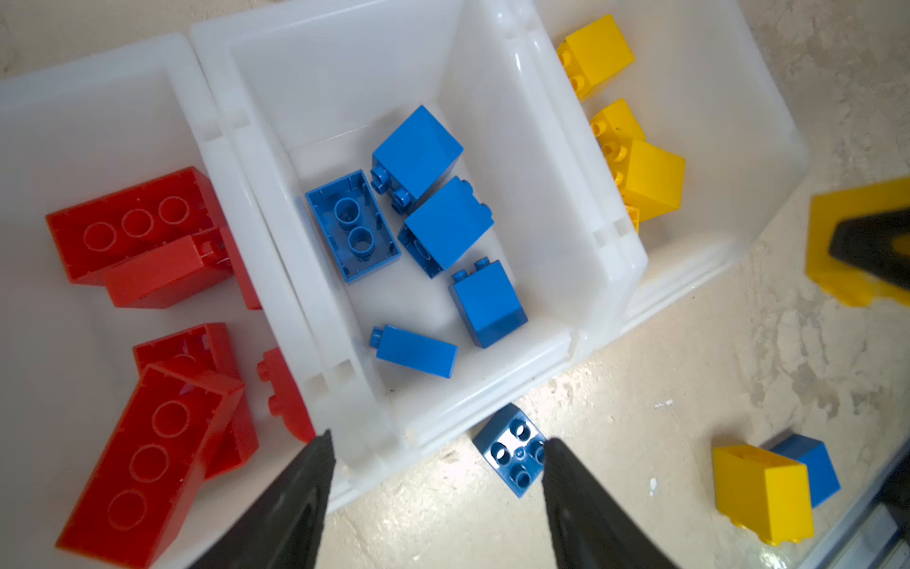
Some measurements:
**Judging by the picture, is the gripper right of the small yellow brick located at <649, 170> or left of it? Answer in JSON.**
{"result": "left"}

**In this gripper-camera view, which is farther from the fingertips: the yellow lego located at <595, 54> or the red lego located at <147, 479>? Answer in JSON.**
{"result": "yellow lego"}

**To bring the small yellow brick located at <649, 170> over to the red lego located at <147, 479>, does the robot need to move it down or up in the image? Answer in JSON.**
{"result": "down"}

